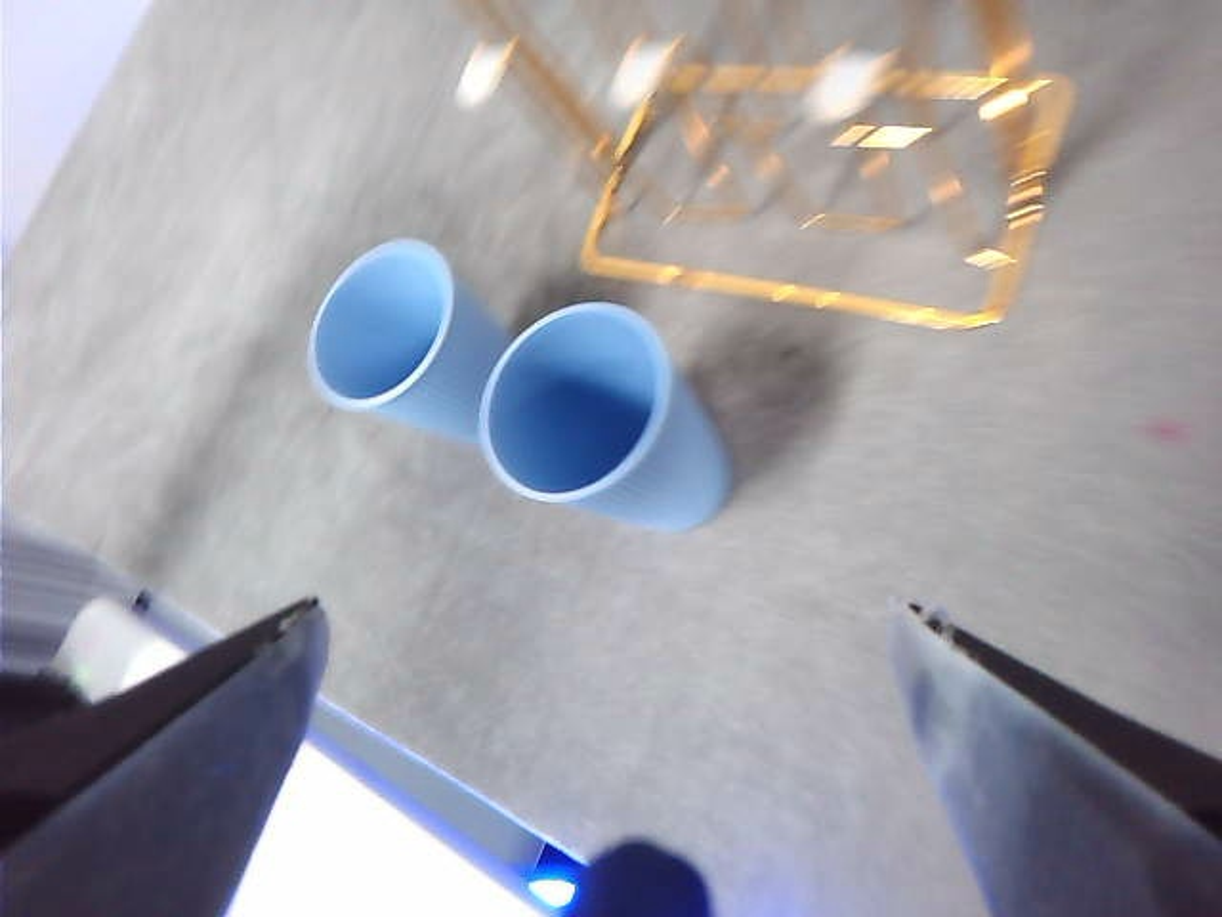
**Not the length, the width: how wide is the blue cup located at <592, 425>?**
10.4 centimeters wide.

